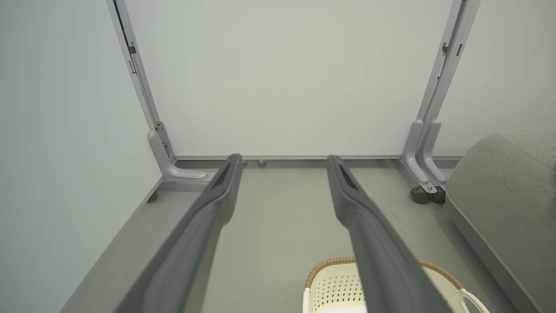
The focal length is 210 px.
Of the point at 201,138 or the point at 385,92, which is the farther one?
the point at 201,138

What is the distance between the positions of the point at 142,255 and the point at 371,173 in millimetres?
860

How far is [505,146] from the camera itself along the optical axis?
1.560 ft

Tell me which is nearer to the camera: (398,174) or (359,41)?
(359,41)

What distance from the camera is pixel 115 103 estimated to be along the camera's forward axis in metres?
0.535

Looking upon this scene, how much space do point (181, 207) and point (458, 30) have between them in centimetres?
107.1

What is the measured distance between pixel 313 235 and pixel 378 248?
0.634m

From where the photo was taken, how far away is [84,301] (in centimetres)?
49.1

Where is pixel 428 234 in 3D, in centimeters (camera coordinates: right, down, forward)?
(46.0, 26.2, 63.9)

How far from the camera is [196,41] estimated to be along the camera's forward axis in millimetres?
644

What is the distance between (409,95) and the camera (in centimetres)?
73.5

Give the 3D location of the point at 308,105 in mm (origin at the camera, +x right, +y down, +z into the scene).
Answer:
(106, -156, 755)

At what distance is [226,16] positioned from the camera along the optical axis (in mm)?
608

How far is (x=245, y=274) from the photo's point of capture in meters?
0.552

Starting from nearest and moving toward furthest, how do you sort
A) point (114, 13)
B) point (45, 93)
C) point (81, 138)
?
point (45, 93) → point (81, 138) → point (114, 13)

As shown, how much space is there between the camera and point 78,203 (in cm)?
44.2

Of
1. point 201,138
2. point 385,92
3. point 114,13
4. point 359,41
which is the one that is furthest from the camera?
point 201,138

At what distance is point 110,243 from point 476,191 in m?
0.947

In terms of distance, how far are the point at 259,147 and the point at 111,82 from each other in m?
0.504

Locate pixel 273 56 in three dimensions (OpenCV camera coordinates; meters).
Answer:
(-0.015, -0.293, 0.669)

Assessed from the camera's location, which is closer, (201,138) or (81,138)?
(81,138)

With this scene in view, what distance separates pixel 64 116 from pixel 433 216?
3.403 feet

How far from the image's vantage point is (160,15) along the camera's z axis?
60.4 cm
